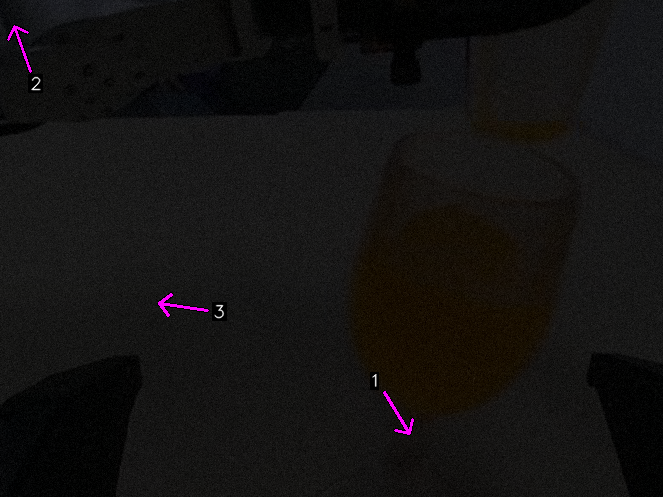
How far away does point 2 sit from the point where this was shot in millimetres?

Point 2 appears at a camera distance of 268 mm.

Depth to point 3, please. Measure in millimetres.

From the viewpoint of this photo, point 3 is 402 mm away.

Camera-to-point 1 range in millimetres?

Seen from the camera, point 1 lies at a depth of 247 mm.

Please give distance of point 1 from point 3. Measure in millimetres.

The actual distance between point 1 and point 3 is close to 208 mm.

